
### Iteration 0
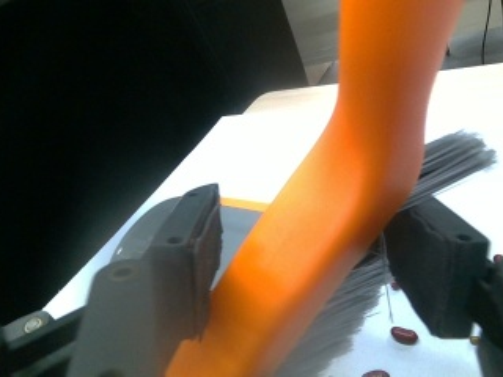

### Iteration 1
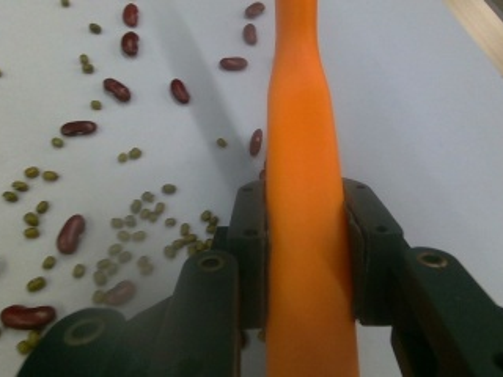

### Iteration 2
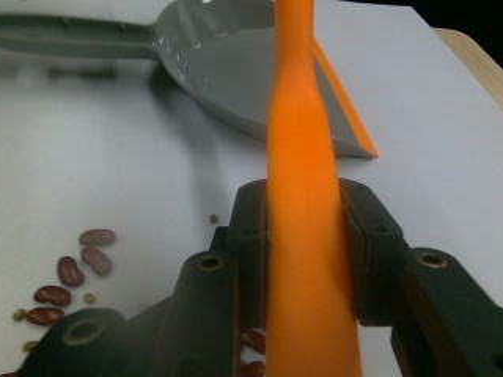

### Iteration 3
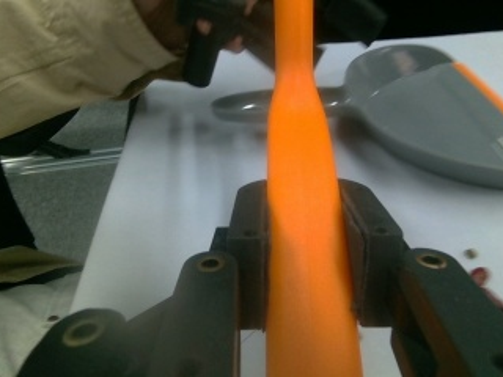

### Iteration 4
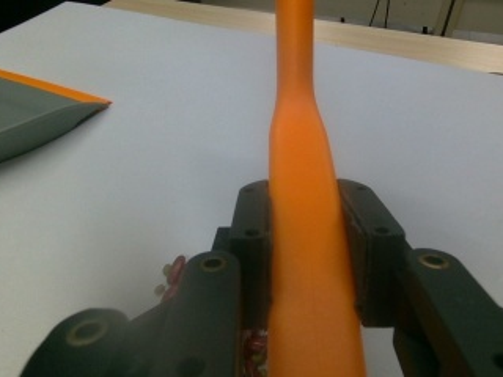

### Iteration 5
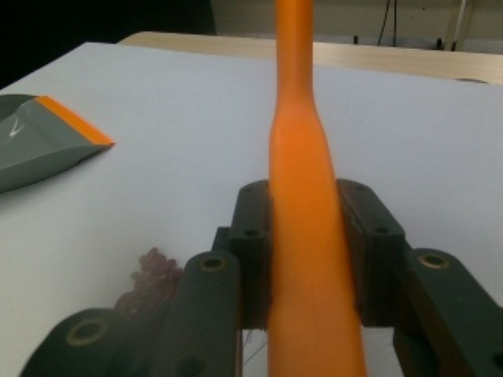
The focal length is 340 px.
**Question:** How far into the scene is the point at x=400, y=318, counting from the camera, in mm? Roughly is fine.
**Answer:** 71 mm

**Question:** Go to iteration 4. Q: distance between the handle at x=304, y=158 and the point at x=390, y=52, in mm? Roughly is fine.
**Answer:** 320 mm

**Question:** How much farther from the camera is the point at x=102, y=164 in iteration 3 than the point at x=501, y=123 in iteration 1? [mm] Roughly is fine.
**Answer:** 1152 mm

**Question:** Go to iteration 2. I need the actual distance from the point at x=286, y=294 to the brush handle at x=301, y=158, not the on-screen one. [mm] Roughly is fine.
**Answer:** 34 mm

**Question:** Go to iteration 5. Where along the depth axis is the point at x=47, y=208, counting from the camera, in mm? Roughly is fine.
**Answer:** 275 mm

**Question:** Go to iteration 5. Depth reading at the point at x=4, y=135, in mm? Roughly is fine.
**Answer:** 374 mm

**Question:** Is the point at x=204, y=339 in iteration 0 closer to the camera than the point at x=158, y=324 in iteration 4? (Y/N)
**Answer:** N

